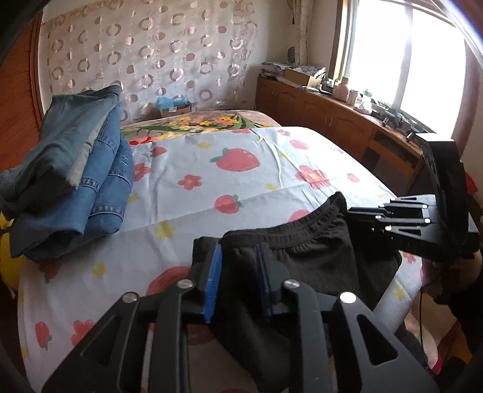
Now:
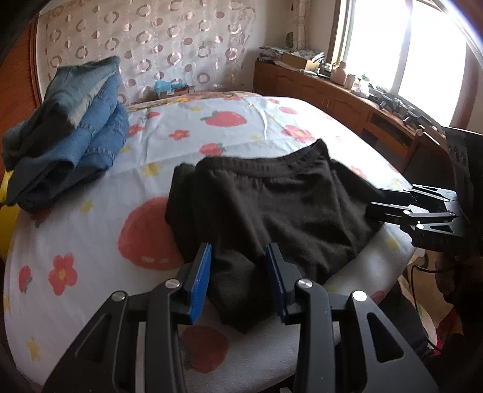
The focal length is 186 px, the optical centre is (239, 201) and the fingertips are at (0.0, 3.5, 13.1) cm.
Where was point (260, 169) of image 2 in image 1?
[284, 240]
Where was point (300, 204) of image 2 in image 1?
[321, 274]
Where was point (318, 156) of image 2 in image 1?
[338, 214]
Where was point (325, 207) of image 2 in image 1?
[345, 276]
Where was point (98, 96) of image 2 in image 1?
[99, 139]
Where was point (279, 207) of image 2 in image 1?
[302, 277]
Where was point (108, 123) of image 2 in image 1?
[112, 170]
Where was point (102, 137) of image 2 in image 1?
[107, 190]
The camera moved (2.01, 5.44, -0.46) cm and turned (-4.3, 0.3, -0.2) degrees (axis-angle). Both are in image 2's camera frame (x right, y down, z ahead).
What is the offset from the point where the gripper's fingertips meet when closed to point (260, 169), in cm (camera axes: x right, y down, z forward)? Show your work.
Match in image 1: (284, 240)
Lens distortion: small
Corrected for the turn = (284, 240) rotated by (4.3, -0.3, 0.2) degrees = (282, 226)
Shift in y = 226 - 169 = 57 px
Pixels from centre = 226 - 201 = 25 px
Depth = (focal length × move down - pixels from centre × move ahead) / shift = (186 × 5.44 - 25 × (-0.46)) / 57 = (1011.84 - (-11.5)) / 57 = 1023.34 / 57 = 18.0 cm
Right of the camera = (x - centre x) × depth / focal length = (260 - 239) × 18.0 / 186 = 2.0 cm
Down from the camera = (y - centre y) × depth / focal length = (169 - 201) × 18.0 / 186 = -3.1 cm
Offset = (right, down, depth) - fingertips = (2.0, -3.1, 18.0) - (0.0, 3.5, 13.1) = (2.0, -6.6, 4.9) cm
Between the fingers? no
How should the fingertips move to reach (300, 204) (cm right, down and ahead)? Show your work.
Match in image 1: (321, 274)
Lens distortion: too large to triangulate
Estimated depth ≈ 16.2 cm
Right of the camera ≈ 5.5 cm
Down from the camera ≈ 0.3 cm
Offset = (right, down, depth) - fingertips = (5.5, 0.3, 16.2) - (0.0, 3.5, 13.1) = (5.5, -3.2, 3.1) cm
Between the fingers? no
